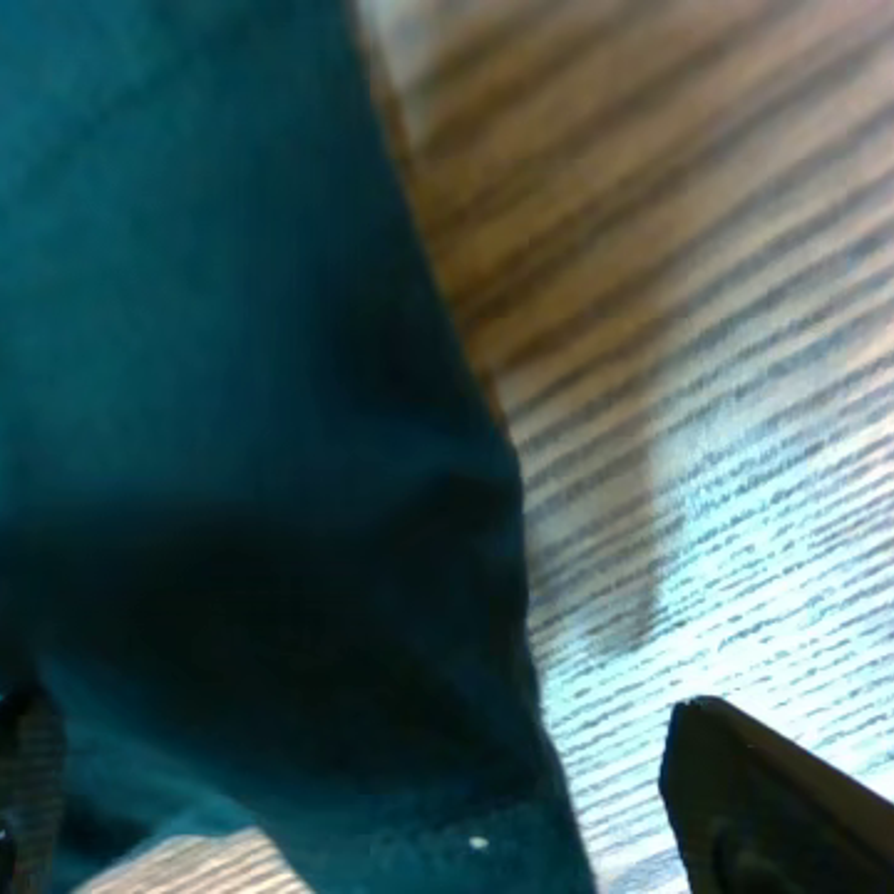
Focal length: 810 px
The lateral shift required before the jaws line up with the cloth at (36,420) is 3.8 centimeters left.
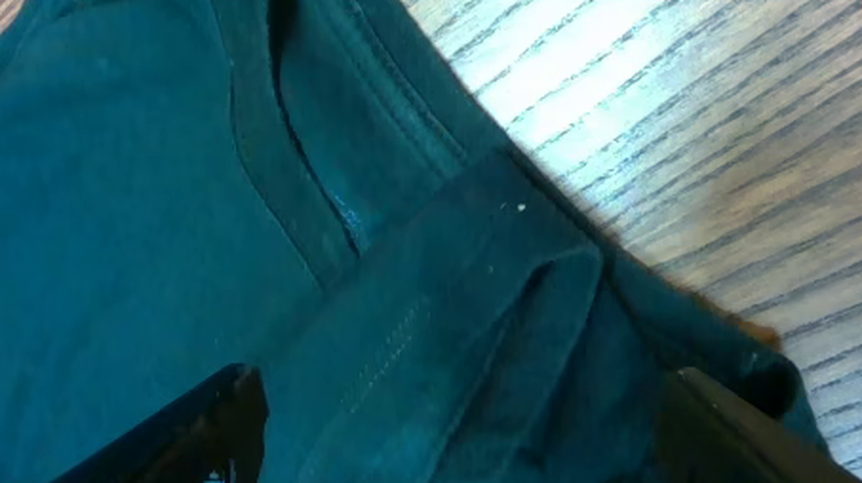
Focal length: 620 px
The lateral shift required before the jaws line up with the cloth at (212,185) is 7.2 centimeters left.
